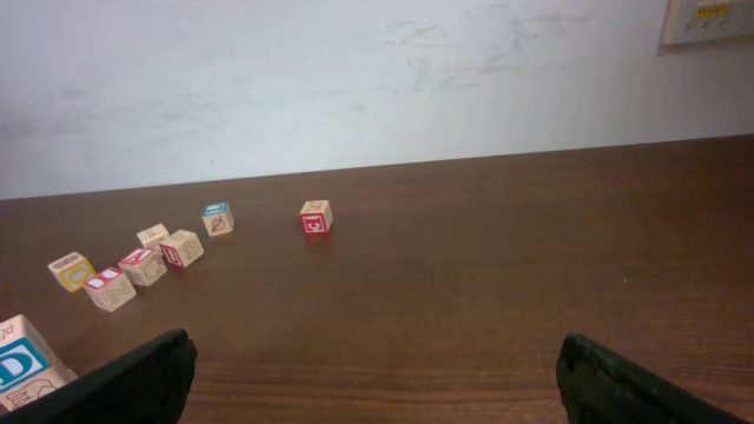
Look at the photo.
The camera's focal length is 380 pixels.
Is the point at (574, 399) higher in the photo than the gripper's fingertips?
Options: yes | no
no
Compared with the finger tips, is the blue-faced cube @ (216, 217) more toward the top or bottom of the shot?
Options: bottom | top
top
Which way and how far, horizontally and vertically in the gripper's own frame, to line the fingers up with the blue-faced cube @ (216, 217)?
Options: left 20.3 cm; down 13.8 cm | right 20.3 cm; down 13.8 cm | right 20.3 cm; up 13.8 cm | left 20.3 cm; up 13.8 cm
left 20.3 cm; down 13.8 cm
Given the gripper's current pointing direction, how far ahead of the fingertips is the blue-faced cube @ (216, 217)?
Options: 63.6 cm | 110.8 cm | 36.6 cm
36.6 cm
